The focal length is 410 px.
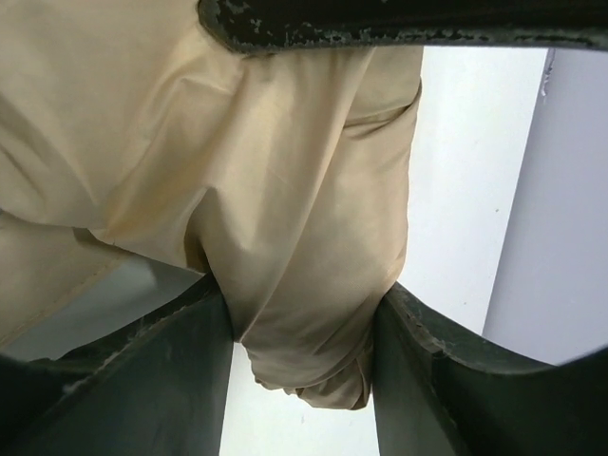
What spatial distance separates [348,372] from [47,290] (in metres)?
0.09

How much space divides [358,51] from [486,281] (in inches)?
21.62

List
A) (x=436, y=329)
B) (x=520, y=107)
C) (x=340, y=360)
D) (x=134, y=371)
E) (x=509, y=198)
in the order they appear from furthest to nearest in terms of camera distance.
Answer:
(x=509, y=198) > (x=520, y=107) > (x=340, y=360) > (x=436, y=329) > (x=134, y=371)

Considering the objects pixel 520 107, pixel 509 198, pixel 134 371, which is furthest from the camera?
pixel 509 198

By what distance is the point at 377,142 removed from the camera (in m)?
0.10

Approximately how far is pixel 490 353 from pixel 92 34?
98mm

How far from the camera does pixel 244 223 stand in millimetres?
100

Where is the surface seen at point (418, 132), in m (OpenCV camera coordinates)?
(0.071, -0.059, 0.253)

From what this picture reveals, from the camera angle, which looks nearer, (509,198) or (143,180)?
(143,180)

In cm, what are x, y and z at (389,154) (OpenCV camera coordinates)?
(2.2, -1.9, 10.5)

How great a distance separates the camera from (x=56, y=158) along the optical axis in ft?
0.28

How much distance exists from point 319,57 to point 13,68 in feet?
0.20

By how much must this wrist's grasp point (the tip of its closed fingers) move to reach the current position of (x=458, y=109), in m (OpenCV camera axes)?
(0.112, -0.103, 0.143)

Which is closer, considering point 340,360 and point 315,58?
point 315,58

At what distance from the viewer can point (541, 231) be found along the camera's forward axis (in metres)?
0.55

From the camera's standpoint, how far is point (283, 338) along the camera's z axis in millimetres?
120

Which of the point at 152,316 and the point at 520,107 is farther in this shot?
the point at 520,107

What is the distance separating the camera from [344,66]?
0.298ft

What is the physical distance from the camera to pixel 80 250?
109mm

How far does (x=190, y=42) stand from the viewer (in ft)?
0.29

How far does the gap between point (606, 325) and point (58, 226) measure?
2.168 feet

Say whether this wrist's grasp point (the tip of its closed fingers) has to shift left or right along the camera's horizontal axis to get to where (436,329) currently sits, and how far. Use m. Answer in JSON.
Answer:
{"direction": "right", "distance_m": 0.030}

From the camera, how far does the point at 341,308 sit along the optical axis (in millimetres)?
114

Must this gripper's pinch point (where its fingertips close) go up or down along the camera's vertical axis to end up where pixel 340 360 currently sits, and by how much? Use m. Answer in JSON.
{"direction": "down", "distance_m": 0.022}

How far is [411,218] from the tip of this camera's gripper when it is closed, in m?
0.16

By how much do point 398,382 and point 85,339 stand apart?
8.9cm

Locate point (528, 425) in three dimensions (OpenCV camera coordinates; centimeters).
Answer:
(2.5, 2.2, 4.5)
